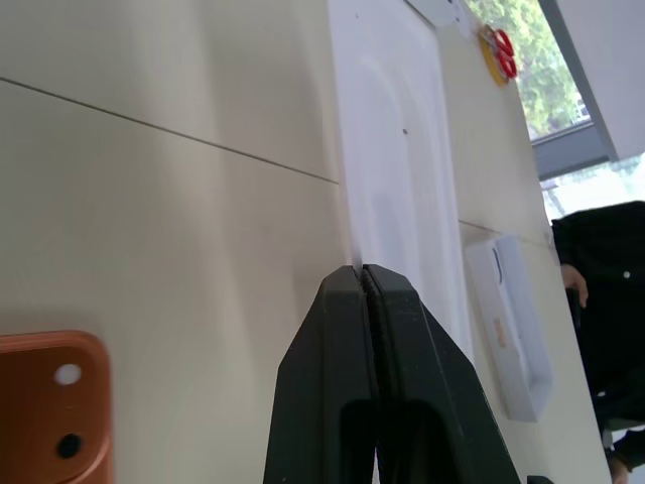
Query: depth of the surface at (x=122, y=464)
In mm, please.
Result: 118mm
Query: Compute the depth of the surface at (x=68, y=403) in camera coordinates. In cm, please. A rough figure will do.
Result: 11cm
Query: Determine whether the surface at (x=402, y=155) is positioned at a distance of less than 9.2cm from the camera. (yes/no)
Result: no
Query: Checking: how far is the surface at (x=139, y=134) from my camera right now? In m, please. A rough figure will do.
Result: 0.15m
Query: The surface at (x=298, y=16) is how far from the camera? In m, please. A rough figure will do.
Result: 0.23m
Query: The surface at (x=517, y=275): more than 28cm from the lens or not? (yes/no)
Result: yes
